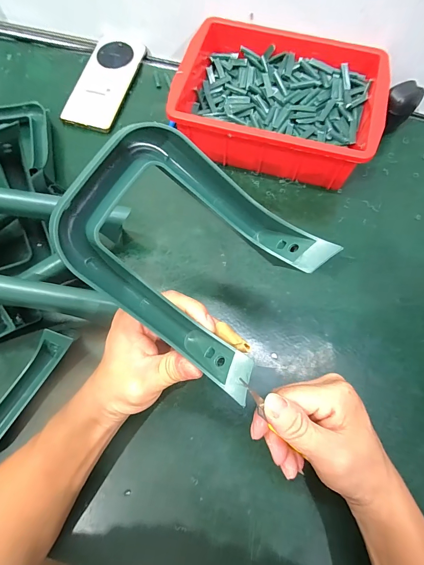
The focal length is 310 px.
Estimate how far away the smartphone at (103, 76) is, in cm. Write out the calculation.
Edge pixels: (128, 36), (82, 126)
Actual size across the view ~ 14.8 cm
Size in the image = sqrt((128 - 82)**2 + (126 - 36)**2) = 101 px
Depth = focal length * actual size / size in the image = 310 * 14.8 / 101 = 45.4 cm
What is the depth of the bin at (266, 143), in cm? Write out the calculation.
Edge pixels: (170, 84), (385, 128)
Actual size across the view ~ 28.8 cm
Size in the image = sqrt((385 - 170)**2 + (128 - 84)**2) = 219 px
Depth = focal length * actual size / size in the image = 310 * 28.8 / 219 = 40.8 cm
